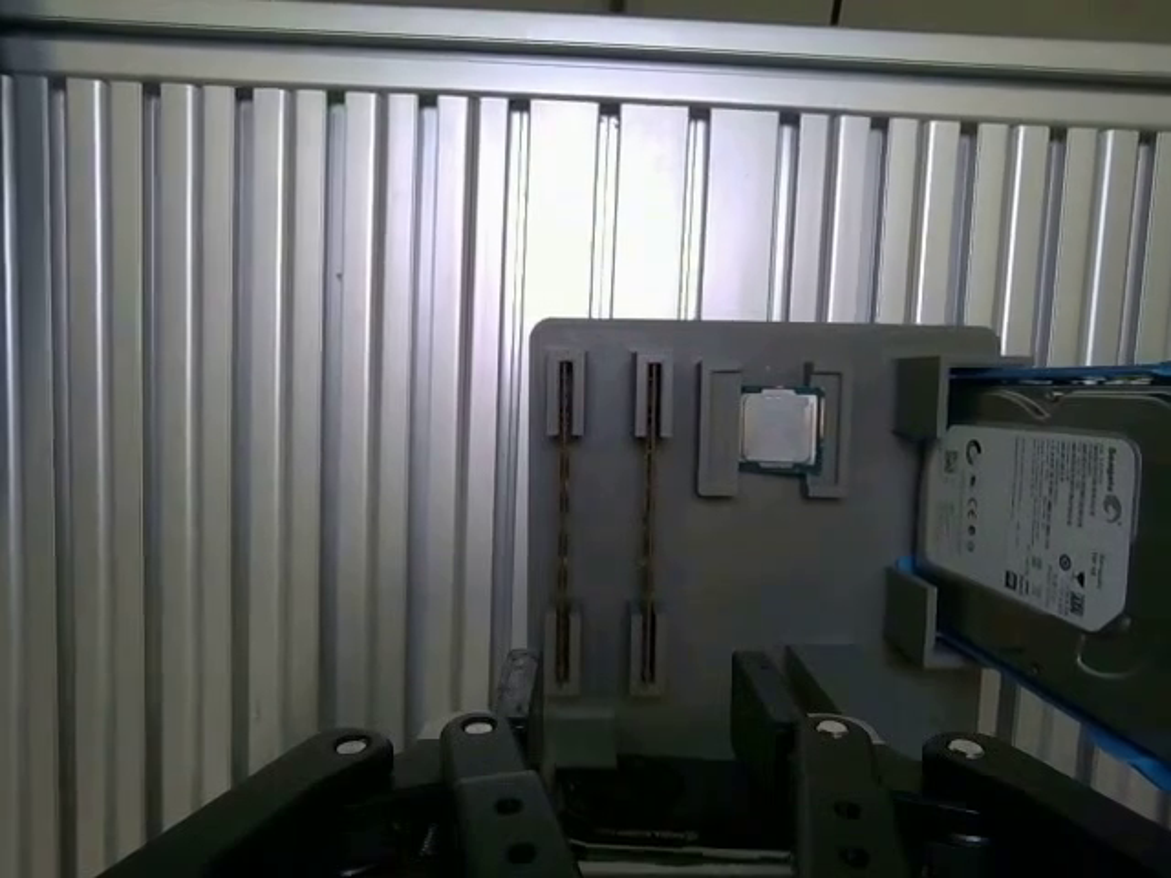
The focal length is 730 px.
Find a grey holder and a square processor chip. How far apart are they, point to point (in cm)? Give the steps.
Grey holder: pixel (769, 586), depth ≈ 31.9 cm
Square processor chip: pixel (778, 430), depth ≈ 30.6 cm
Gap across the image ≈ 6.8 cm
Depth gap = 31.9 − 30.6 = 1.3 cm
Straight-line distance = √(gap across the image² + depth gap²) = √(6.8² + 1.3²) = 6.9 cm
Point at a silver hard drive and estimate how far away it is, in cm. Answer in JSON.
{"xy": [1043, 531], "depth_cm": 23.2}
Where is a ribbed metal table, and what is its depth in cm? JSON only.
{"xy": [277, 460], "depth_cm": 32.2}
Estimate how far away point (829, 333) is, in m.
0.311
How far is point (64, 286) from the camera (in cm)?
31.6
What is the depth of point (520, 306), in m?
0.316
